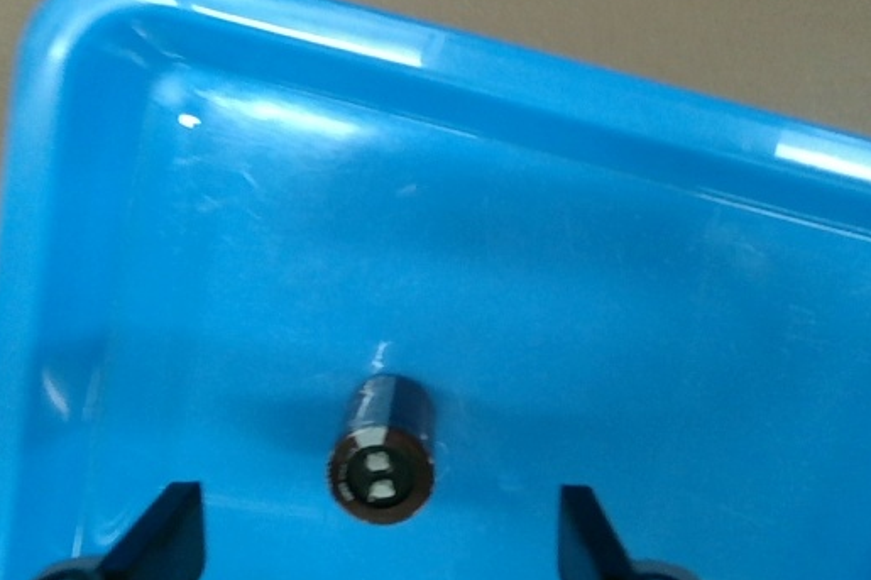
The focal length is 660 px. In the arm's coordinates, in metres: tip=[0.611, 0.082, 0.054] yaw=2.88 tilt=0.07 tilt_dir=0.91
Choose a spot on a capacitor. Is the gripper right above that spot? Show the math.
Capacitor: at (379, 462)
Going straight down, the gripper lands at: (385, 496)
Error right in the image ≈ -0.001 m
Error up in the image ≈ 0.010 m
Image right, in the arm's axes = (cos(yaw), sin(yaw)) = (cos(2.88), sin(2.88)) = (-0.966, 0.259)
Image up, in the arm's axes = (-sin(yaw), cos(yaw)) = (-0.259, -0.966)
Move = error right · image right + error up · image up = -0.001 · (-0.966, 0.259) + 0.010 · (-0.259, -0.966) = (-0.002, -0.010) m
Goal = tip + move = (0.611, 0.082) + (-0.002, -0.010) = (0.609, 0.072) m
Length of the move = √((-0.002)² + (-0.010)²) = 0.010 m
Lined up (within 0.02 m)? 0.010 < 0.02, so yes
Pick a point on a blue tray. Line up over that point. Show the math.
Blue tray: at (665, 298)
Going straight down, the gripper lands at: (385, 496)
Error right in the image ≈ 0.088 m
Error up in the image ≈ 0.047 m
Image right, in the arm's axes = (cos(yaw), sin(yaw)) = (cos(2.88), sin(2.88)) = (-0.966, 0.259)
Image up, in the arm's axes = (-sin(yaw), cos(yaw)) = (-0.259, -0.966)
Move = error right · image right + error up · image up = 0.088 · (-0.966, 0.259) + 0.047 · (-0.259, -0.966) = (-0.097, -0.023) m
Goal = tip + move = (0.611, 0.082) + (-0.097, -0.023) = (0.514, 0.059) m
Length of the move = √((-0.097)² + (-0.023)²) = 0.100 m
Lined up to begin with (within 0.02 m)? 0.100 ≥ 0.02, so no
